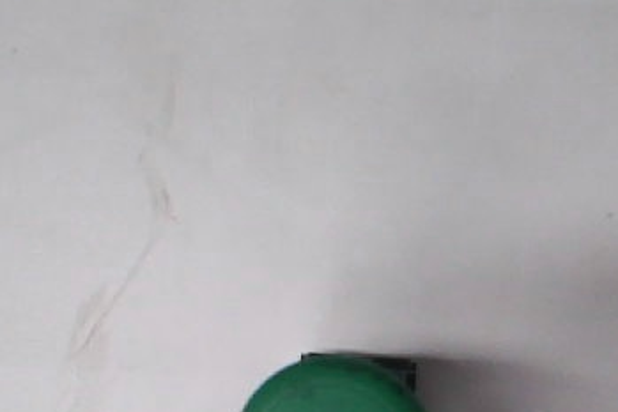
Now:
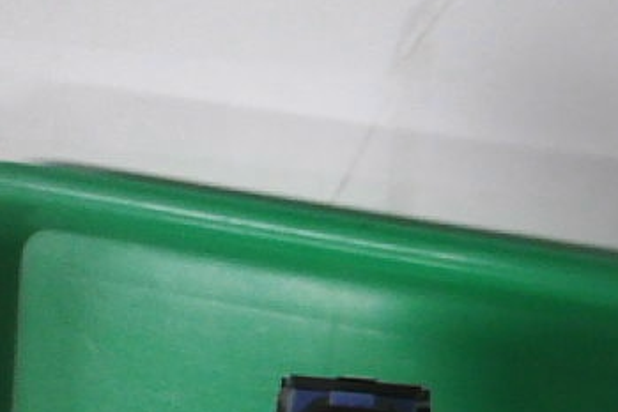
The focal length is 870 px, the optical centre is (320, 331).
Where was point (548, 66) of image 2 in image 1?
[219, 350]
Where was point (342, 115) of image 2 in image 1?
[18, 411]
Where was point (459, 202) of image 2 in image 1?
out of view
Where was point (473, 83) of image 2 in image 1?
[148, 372]
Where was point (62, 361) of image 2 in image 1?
out of view
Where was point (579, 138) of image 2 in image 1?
out of view
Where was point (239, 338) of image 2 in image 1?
out of view
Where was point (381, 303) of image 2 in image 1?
out of view
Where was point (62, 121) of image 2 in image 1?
out of view
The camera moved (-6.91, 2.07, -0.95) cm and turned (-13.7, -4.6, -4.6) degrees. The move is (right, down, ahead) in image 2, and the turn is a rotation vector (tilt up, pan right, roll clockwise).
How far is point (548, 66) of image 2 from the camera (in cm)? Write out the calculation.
Match in image 1: (219, 350)
Lens distortion: small
Without the rotation = (219, 350) rotated by (13.7, 4.6, 4.6) degrees = (295, 134)
Parallax in x = 295 - 548 = -253 px
Pixels from centre = 295 - 320 = -25 px
Depth = (focal length × move right - pixels from centre × move ahead) / parallax = (870 × (-6.91) - (-25) × (-0.95)) / (-253) = (-6011.7 - 23.75) / (-253) = -6035.45 / (-253) = 23.9 cm
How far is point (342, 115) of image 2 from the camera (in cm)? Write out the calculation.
Match in image 1: (18, 411)
Lens distortion: small
Without the rotation = (18, 411) rotated by (13.7, 4.6, 4.6) degrees = (95, 181)
Parallax in x = 95 - 342 = -247 px
Pixels from centre = 95 - 320 = -225 px
Depth = (focal length × move right - pixels from centre × move ahead) / parallax = (870 × (-6.91) - (-225) × (-0.95)) / (-247) = (-6011.7 - 213.75) / (-247) = -6225.45 / (-247) = 25.2 cm
